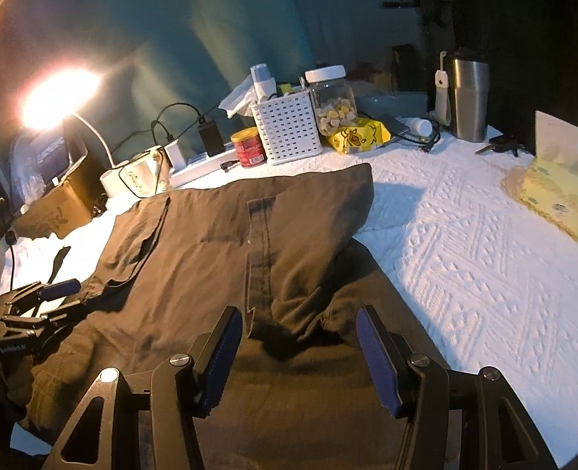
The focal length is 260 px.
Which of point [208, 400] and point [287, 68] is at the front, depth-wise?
point [208, 400]
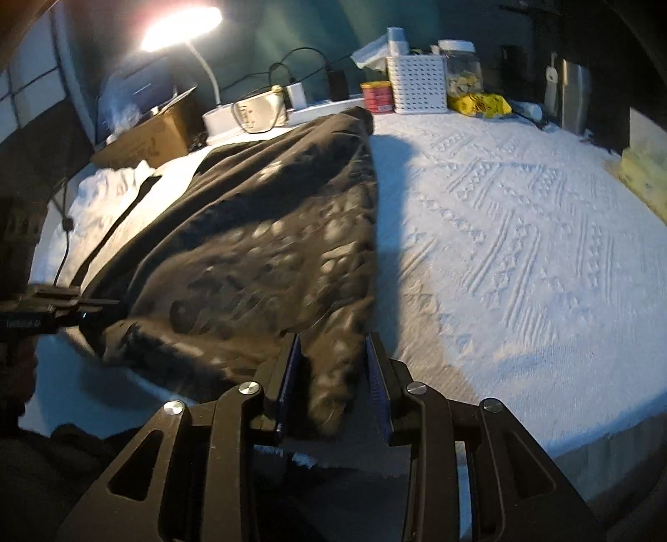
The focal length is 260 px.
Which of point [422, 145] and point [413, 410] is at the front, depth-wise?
point [413, 410]
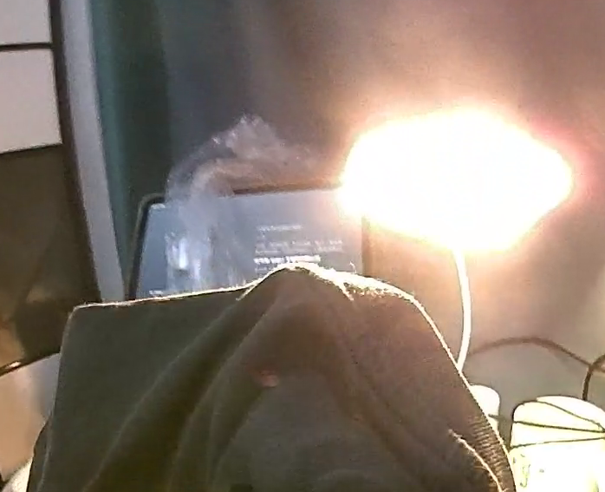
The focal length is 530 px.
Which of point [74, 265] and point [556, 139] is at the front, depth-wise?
point [556, 139]
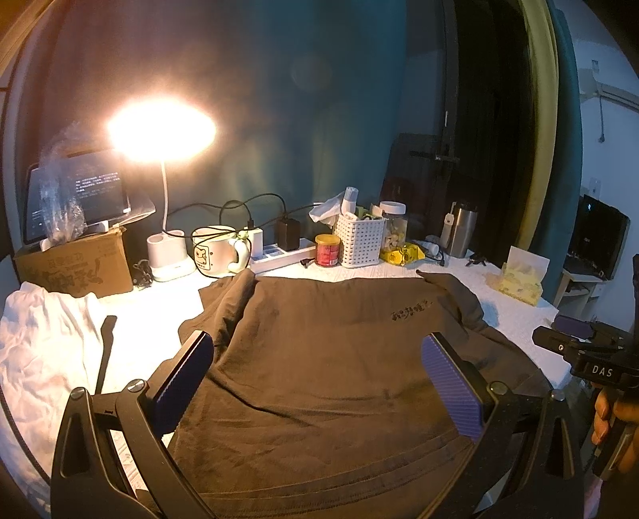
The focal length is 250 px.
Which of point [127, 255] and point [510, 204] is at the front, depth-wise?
point [127, 255]
